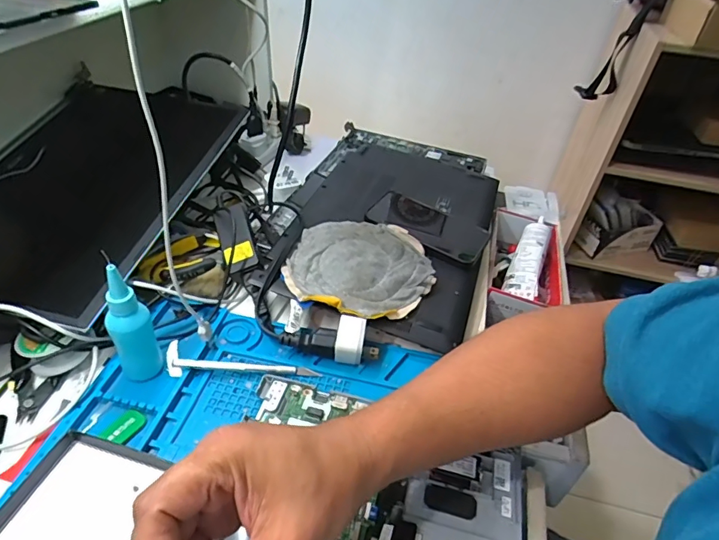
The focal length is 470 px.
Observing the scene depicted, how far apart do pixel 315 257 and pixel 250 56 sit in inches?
14.50

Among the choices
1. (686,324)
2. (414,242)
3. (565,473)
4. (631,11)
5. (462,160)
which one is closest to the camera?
(686,324)

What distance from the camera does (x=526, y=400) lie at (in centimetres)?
32.4

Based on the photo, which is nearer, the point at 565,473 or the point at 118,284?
the point at 118,284

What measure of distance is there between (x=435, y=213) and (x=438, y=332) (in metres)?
0.193

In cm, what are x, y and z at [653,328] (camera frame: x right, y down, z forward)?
(19.8, 4.0, 31.3)

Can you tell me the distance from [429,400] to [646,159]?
38.76 inches

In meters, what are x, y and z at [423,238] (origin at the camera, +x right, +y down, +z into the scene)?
(0.082, -0.040, 0.594)

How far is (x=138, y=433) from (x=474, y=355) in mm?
286

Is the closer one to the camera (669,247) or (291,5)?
(291,5)

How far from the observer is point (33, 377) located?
428 mm

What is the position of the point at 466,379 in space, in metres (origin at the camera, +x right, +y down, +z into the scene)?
(0.075, 0.077, 0.328)

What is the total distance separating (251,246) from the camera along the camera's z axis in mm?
528

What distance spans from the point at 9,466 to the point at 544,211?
74.0 cm

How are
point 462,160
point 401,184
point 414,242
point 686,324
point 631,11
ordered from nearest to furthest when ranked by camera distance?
point 686,324 < point 414,242 < point 401,184 < point 462,160 < point 631,11

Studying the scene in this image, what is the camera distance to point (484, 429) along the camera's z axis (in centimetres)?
31.5

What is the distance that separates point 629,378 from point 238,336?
0.349 metres

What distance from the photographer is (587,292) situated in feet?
4.311

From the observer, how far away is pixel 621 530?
1113 mm

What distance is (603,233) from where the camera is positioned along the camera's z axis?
1158 mm

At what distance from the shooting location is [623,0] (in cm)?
93.3

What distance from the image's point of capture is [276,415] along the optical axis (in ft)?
1.339
